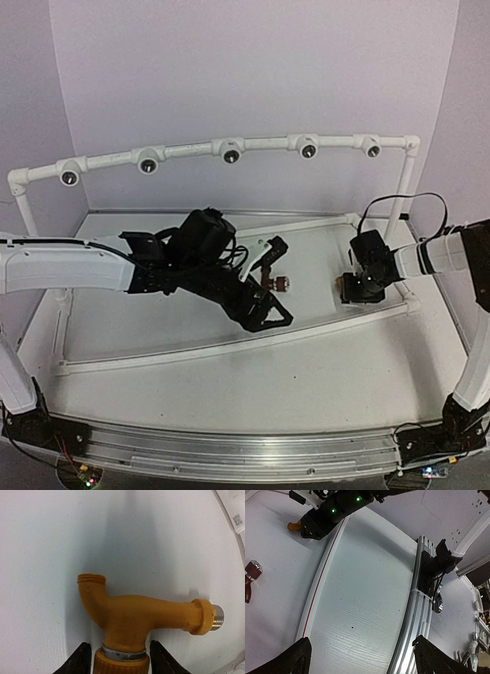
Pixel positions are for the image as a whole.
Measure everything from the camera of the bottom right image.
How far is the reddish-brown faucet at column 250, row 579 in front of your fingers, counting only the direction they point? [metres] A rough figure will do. 0.12
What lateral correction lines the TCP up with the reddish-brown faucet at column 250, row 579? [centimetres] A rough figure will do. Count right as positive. -24
